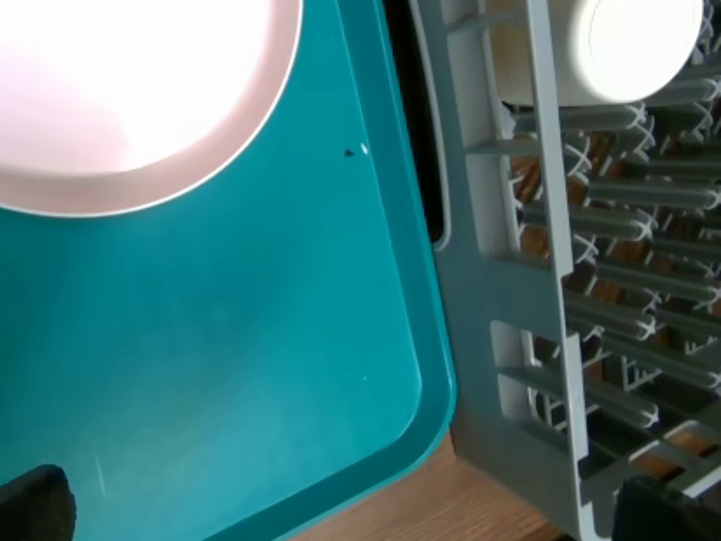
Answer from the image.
**Question:** Before grasping the white bowl @ [67, 95], what lateral and vertical alignment move is needed?
A: 11.4 cm to the left; 4.5 cm down
B: 11.4 cm to the right; 4.5 cm down
C: 11.4 cm to the right; 4.5 cm up
D: 11.4 cm to the left; 4.5 cm up
**Answer:** D

**Question:** How far in front of the end effector tip, along its axis, is the white bowl @ [67, 95]?
A: 17.2 cm
B: 29.0 cm
C: 48.7 cm
D: 10.3 cm
**Answer:** A

